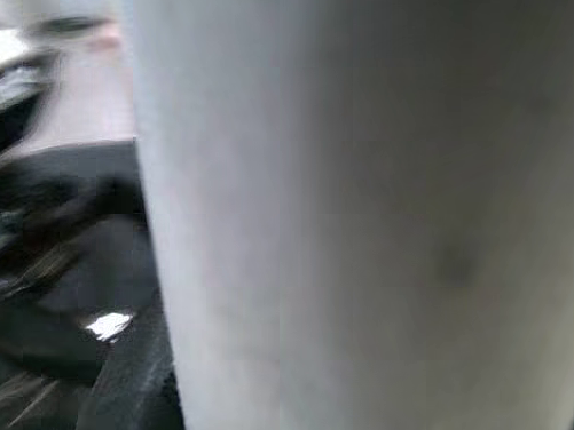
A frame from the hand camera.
<question>Looking at this photo, what's the depth of the leg at (370, 196), in centimetres?</question>
<answer>4.6</answer>
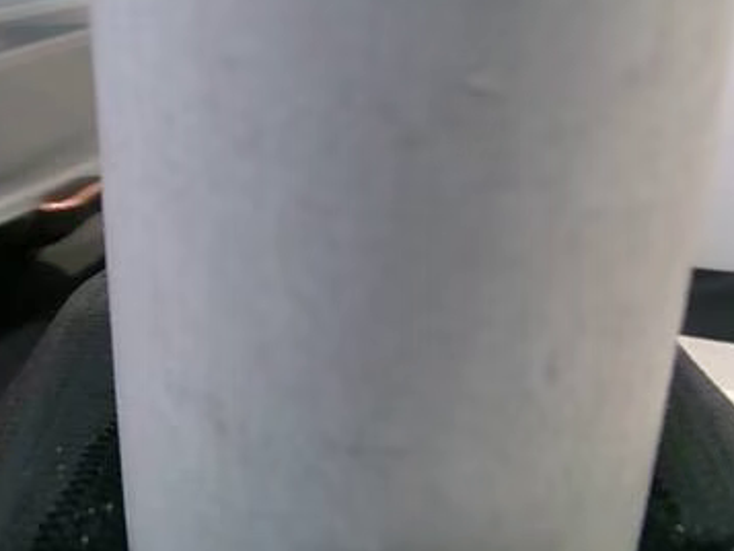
<question>Looking at this photo, what's the depth of point (325, 260), in centimetres?</question>
<answer>5.6</answer>
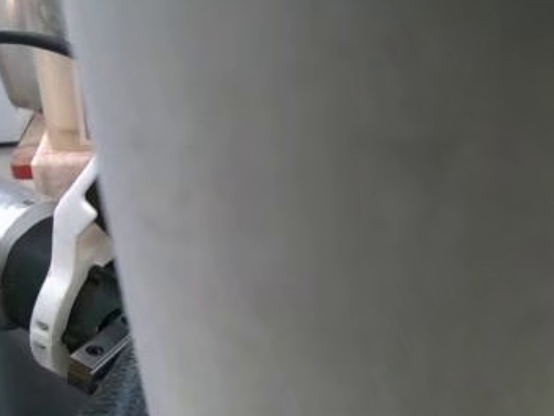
<question>Looking at this photo, what's the depth of the leg at (411, 215), in centimetres?</question>
<answer>4.5</answer>
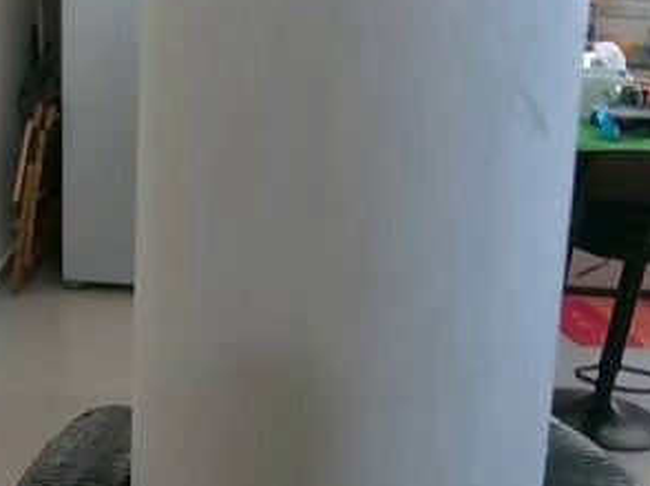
<question>Looking at this photo, what's the depth of the leg at (363, 325), in centimetres?</question>
<answer>5.6</answer>
